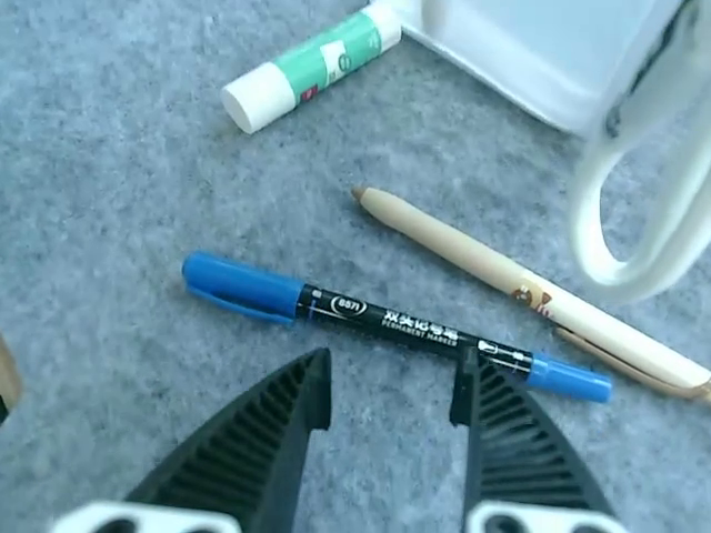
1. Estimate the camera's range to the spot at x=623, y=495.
About 15 cm.
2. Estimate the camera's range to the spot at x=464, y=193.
About 19 cm.
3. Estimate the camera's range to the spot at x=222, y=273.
About 16 cm.
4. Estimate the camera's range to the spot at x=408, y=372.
About 16 cm.
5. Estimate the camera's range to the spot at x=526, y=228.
About 19 cm.
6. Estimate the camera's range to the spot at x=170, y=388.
About 15 cm.
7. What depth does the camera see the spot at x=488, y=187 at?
20 cm or so.
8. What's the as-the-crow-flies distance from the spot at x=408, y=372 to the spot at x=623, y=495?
They're about 7 cm apart.
